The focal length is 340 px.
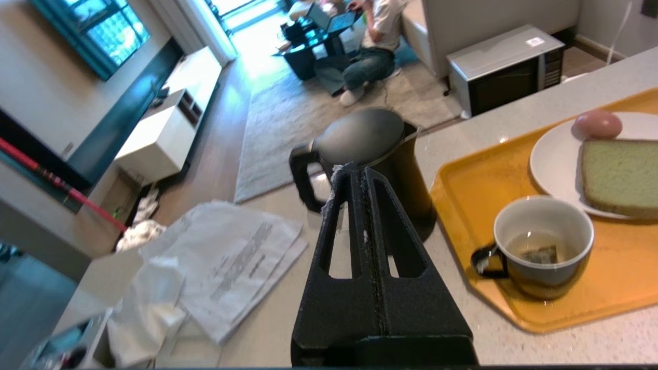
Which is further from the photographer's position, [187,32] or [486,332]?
[187,32]

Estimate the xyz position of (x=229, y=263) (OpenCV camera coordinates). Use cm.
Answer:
(-18.7, 14.7, 62.0)

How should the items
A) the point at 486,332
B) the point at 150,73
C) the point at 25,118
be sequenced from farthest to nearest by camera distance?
1. the point at 150,73
2. the point at 25,118
3. the point at 486,332

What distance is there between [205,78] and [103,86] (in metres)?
1.17

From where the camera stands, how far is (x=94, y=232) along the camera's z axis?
2.24 meters

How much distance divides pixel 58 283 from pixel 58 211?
2.680ft

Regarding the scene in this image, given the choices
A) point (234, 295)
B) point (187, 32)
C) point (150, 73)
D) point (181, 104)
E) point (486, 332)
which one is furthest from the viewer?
point (187, 32)

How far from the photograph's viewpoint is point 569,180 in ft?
1.52

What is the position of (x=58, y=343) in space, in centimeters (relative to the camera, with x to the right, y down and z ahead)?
(-46.0, 27.0, 56.1)

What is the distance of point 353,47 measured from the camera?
304.1 cm

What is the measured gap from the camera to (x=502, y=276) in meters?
0.39

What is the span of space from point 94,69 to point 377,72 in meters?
2.26

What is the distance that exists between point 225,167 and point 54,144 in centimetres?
112.3

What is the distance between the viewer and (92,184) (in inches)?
93.43

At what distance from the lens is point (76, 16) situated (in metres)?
2.64

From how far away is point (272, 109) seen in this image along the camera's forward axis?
125.28 inches

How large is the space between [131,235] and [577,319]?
102.08 inches

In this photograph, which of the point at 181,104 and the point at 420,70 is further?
the point at 181,104

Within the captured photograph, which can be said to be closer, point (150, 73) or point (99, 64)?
point (99, 64)

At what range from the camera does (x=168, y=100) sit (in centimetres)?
311.3

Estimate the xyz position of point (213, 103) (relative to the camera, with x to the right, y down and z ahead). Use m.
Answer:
(-1.356, -0.962, 3.916)

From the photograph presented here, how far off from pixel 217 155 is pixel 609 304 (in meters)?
2.93

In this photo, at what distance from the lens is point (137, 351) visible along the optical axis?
54.2 centimetres
